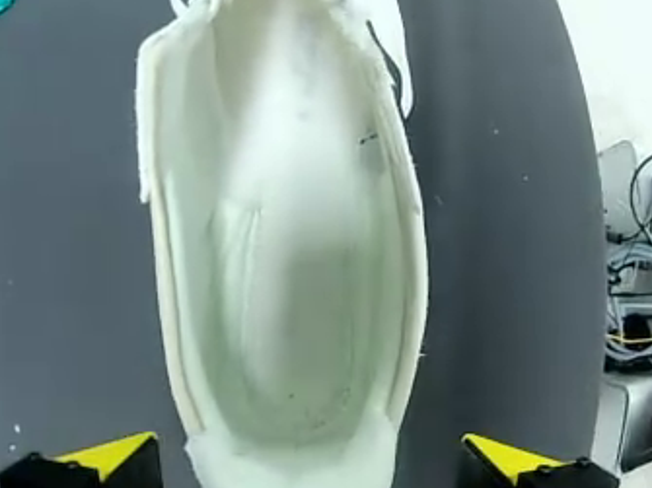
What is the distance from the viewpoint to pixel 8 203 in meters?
0.184

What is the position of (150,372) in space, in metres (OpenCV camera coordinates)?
(-0.085, 0.061, 0.179)

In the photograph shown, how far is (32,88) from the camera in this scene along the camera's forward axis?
0.637 ft

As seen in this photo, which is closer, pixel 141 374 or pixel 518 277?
pixel 141 374

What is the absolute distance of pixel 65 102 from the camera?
0.194 m

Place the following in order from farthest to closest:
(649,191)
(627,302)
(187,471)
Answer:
(627,302) → (649,191) → (187,471)

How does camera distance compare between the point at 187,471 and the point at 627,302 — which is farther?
the point at 627,302

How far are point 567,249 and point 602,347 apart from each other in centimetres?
6.5

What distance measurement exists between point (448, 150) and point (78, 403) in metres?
0.235

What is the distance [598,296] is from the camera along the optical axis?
20.6 cm

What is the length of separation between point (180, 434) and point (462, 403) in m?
0.144

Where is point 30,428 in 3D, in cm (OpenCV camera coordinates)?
(-16.6, 9.8, 16.7)

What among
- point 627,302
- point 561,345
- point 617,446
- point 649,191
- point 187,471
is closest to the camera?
point 187,471

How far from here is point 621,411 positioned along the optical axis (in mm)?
654

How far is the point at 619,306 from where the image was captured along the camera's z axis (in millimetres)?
822

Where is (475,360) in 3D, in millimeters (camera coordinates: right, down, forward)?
(77, 58, 193)

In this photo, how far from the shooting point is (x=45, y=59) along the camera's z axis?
19.7cm

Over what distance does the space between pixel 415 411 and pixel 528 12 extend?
27.0 cm

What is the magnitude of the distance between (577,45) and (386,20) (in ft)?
4.638

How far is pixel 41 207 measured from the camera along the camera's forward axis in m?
0.185

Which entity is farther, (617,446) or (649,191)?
(649,191)

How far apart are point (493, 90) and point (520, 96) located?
0.76 inches

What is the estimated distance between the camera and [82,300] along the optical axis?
181 mm
